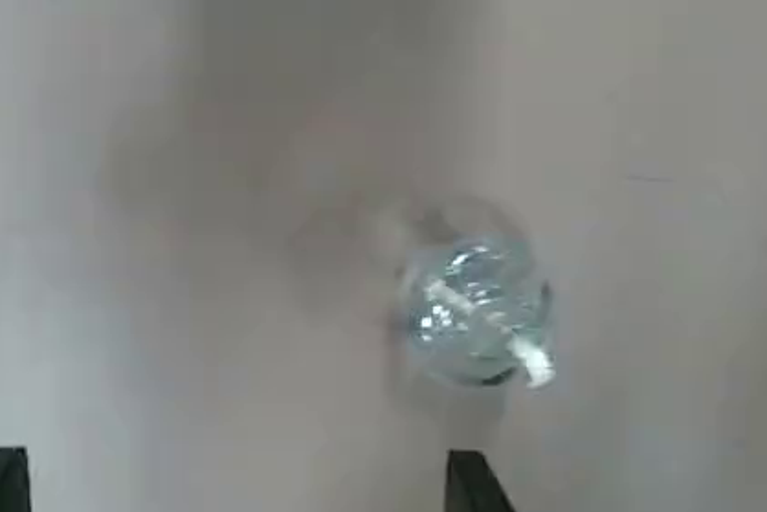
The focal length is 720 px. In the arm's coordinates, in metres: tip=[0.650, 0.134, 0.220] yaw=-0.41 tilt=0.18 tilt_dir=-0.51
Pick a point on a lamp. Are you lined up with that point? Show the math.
Lamp: pixel (477, 311)
Where the gripper would land: (197, 268)
Gap right in the picture ≈ 0.146 m
Gap up in the picture ≈ -0.026 m
Picture right, in the arm's axes = (cos(yaw), sin(yaw)) = (cos(-0.41), sin(-0.41)) = (0.917, -0.399)
Picture up, in the arm's axes = (-sin(yaw), cos(yaw)) = (0.399, 0.917)
Move = gap right × picture right + gap up × picture up = 0.146 × (0.917, -0.399) + (-0.026) × (0.399, 0.917) = (0.124, -0.082) m
Goal = tip + move = (0.650, 0.134) + (0.124, -0.082) = (0.774, 0.052) m
Distance to move = √(0.124² + (-0.082)²) = 0.149 m
Lined up (within 0.02 m)? 0.149 ≥ 0.02, so no
